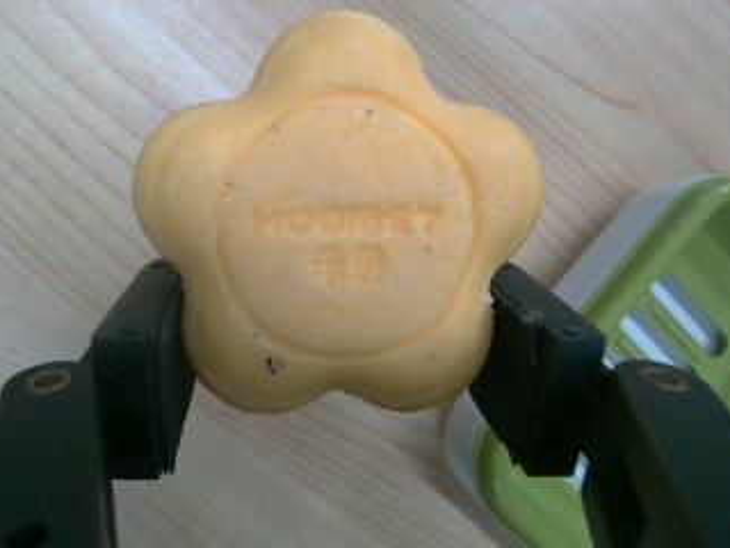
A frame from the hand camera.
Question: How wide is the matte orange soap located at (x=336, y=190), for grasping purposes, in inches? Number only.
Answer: 2.3

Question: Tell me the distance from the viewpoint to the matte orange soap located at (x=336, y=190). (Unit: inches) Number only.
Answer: 2.7

